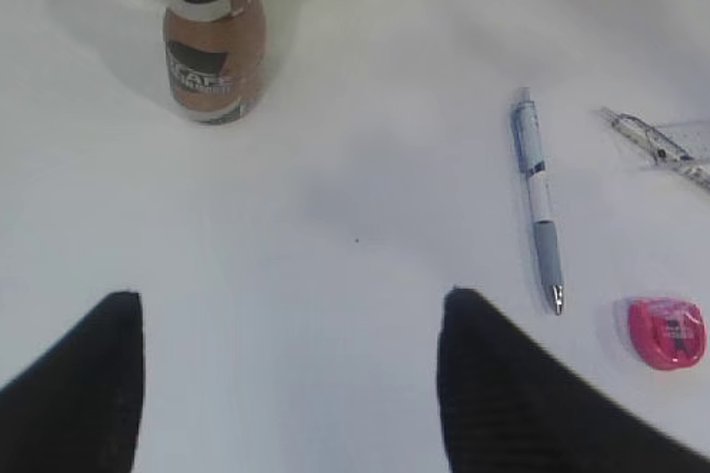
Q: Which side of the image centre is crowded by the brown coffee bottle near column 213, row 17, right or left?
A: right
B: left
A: B
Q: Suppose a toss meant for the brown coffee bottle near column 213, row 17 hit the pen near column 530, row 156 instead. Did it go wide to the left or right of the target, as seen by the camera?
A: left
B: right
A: B
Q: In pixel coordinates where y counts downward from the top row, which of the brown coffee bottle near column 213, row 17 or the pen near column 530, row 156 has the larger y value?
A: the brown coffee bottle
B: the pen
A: B
